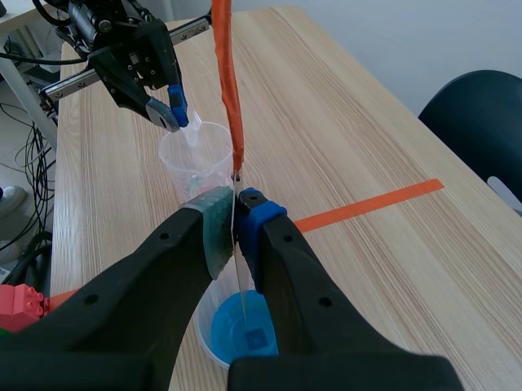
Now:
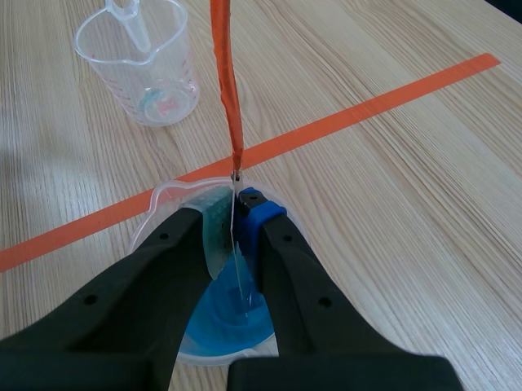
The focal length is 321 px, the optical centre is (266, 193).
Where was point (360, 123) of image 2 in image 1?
[344, 221]
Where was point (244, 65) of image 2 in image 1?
[264, 165]
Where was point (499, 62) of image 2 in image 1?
[443, 186]
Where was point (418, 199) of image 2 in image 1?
[377, 281]
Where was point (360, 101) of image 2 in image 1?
[344, 204]
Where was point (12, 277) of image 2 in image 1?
hidden
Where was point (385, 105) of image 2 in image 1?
[362, 209]
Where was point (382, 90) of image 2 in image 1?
[361, 197]
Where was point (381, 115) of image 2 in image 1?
[359, 217]
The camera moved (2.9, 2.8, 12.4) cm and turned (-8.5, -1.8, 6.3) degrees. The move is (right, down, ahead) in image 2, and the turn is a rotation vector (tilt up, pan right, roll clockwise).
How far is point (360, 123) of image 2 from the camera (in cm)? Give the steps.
Match in image 1: (344, 221)
Lens distortion: small
Corrected for the turn = (344, 221) rotated by (8.5, 1.8, -6.3) degrees = (355, 164)
Parallax in y = 164 − 123 = 41 px
Pixels from centre = 164 − 193 = -29 px
Depth = (focal length × move down − pixels from centre × move ahead) / parallax = (321 × 2.8 − (-29) × 12.4) / 41 = (898.8 − (-359.6)) / 41 = 1258.4 / 41 = 30.7 cm
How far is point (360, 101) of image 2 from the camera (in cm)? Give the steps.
Match in image 1: (344, 204)
Lens distortion: small
Corrected for the turn = (344, 204) rotated by (8.5, 1.8, -6.3) degrees = (354, 147)
Parallax in y = 147 − 101 = 46 px
Pixels from centre = 147 − 193 = -46 px
Depth = (focal length × move down − pixels from centre × move ahead) / parallax = (321 × 2.8 − (-46) × 12.4) / 46 = (898.8 − (-570.4)) / 46 = 1469.2 / 46 = 31.9 cm
